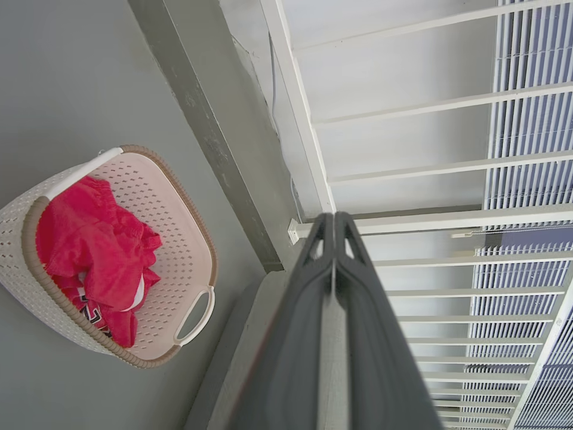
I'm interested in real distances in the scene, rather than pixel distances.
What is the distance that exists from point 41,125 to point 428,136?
98.9 cm

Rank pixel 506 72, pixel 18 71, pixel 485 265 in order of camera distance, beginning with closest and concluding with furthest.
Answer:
pixel 18 71 < pixel 506 72 < pixel 485 265

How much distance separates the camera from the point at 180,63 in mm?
625

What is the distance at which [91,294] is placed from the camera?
38.8cm

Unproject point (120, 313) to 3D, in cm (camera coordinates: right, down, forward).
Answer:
(-24.3, 14.5, 46.0)

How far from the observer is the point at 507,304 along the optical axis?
3.564 feet

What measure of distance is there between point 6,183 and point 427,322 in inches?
53.37

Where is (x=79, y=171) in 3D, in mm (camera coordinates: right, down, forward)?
(-215, -45, 323)

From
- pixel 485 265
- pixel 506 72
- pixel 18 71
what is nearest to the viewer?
pixel 18 71

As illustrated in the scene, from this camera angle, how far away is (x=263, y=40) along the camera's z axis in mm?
849

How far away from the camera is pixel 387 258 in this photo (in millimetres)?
1234

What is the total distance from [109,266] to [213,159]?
419 millimetres

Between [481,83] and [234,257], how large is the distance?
900mm

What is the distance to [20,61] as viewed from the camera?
409 mm

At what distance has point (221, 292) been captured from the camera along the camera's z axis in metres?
0.781

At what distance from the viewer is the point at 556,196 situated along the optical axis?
0.779m

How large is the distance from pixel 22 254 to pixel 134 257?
0.172m

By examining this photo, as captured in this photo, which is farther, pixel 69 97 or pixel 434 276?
pixel 434 276

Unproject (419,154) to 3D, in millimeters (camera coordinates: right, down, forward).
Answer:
(479, -219, 1002)

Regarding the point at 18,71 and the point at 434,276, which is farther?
the point at 434,276

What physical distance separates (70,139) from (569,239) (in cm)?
134.7

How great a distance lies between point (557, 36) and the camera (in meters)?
0.562

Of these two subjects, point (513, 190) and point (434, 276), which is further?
point (434, 276)
